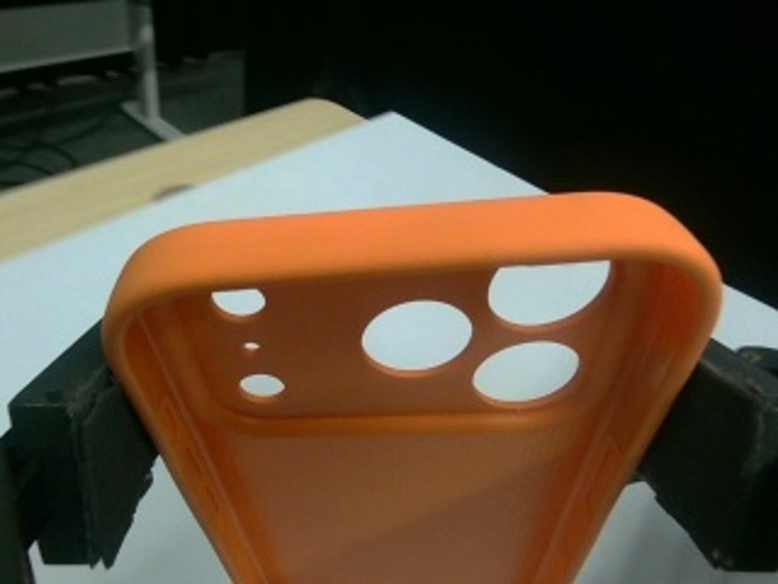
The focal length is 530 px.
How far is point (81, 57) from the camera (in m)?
1.565
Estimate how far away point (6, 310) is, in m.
0.288
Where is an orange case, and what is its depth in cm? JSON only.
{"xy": [370, 478], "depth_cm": 9.4}
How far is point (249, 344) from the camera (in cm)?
7.7
